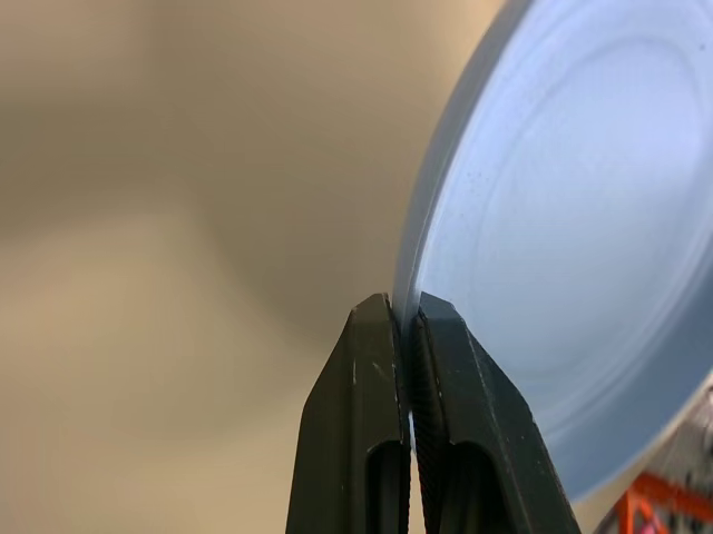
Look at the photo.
Q1. depth check: pixel x=643, y=315 vs pixel x=487, y=458, which is farther
A1. pixel x=643, y=315

Q2. depth check: pixel x=615, y=254 vs pixel x=369, y=385, which is farther
A2. pixel x=615, y=254

Q3. depth check: pixel x=663, y=428 vs pixel x=519, y=403, which is farther
A3. pixel x=663, y=428

